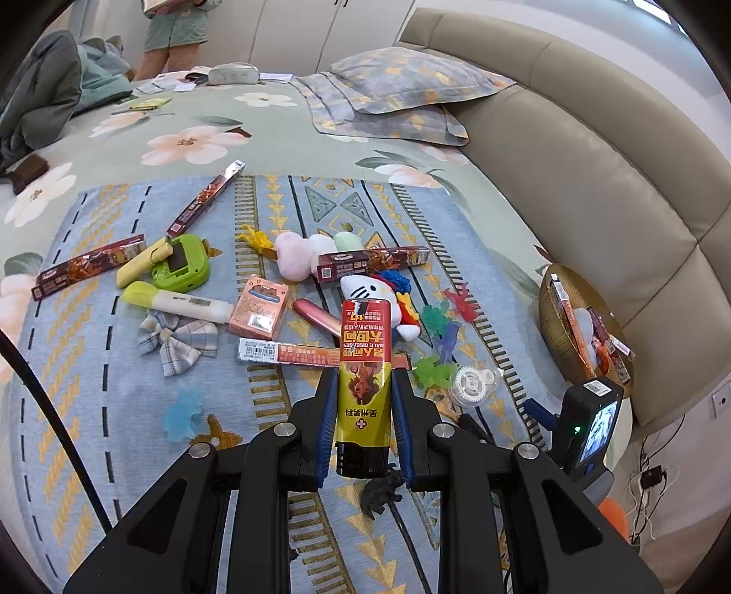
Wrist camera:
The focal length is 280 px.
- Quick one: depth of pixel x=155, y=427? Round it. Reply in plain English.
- It's 0.16m away.
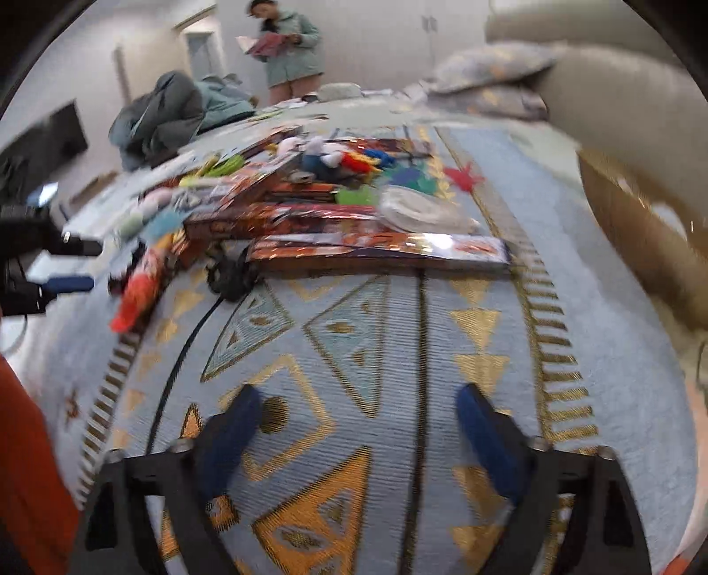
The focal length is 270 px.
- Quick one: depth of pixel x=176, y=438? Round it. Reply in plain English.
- It's 0.10m away.
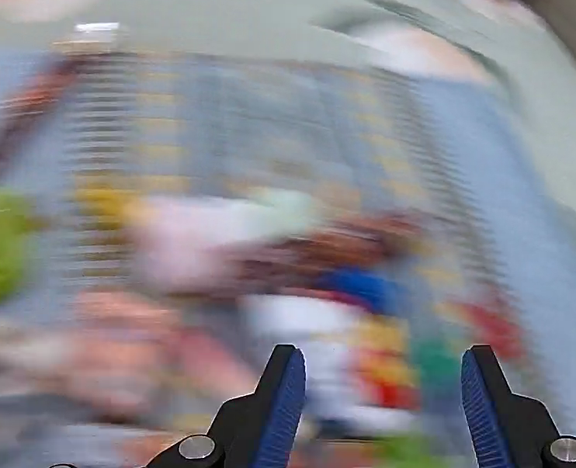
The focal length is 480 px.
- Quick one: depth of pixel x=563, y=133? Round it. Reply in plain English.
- It's 0.50m away.
